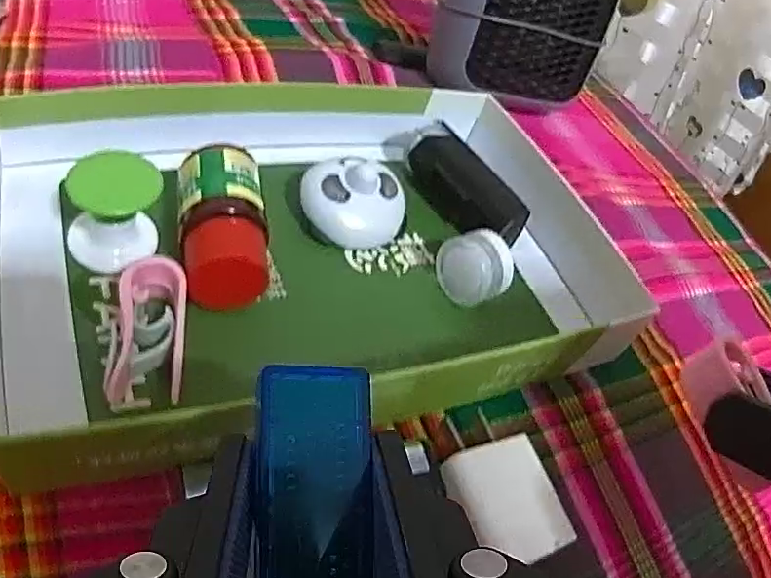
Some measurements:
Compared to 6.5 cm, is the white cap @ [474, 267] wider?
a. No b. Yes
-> a. No
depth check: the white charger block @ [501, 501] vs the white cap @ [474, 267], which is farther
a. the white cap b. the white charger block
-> a. the white cap
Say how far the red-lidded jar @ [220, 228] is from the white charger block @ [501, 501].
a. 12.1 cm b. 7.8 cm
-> a. 12.1 cm
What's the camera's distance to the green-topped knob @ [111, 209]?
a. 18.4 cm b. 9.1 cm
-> a. 18.4 cm
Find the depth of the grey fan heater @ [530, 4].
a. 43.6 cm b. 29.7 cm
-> b. 29.7 cm
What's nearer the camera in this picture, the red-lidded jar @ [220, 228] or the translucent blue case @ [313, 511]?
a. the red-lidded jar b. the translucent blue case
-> b. the translucent blue case
